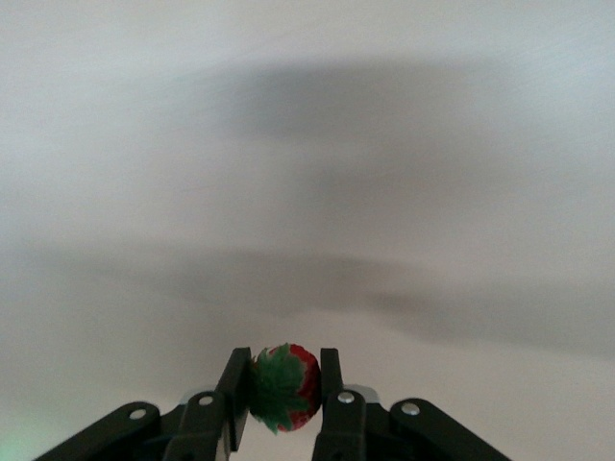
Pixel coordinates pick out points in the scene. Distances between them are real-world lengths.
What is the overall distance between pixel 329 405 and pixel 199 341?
0.626ft

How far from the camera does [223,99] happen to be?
8.11 inches

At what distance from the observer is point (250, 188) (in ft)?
0.722

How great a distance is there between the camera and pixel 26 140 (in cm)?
26.7

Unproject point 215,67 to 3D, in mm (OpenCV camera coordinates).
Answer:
(-51, -89, 201)

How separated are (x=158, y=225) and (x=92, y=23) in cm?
12.6

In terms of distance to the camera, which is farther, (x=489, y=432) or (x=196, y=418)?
(x=489, y=432)

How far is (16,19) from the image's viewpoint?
23.3 cm

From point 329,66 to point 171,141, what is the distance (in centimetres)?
10.7

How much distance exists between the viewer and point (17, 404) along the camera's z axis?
406 mm

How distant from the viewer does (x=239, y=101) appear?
0.203 metres

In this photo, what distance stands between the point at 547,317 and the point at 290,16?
198 millimetres

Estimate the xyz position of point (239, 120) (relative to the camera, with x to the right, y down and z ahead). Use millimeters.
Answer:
(-39, -62, 207)

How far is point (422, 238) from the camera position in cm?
19.6

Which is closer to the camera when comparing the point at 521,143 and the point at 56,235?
the point at 521,143

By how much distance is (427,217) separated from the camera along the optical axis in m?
0.191

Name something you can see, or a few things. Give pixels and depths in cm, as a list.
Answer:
- strawberry (285, 385): 13.6 cm

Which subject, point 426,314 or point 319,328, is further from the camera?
point 319,328
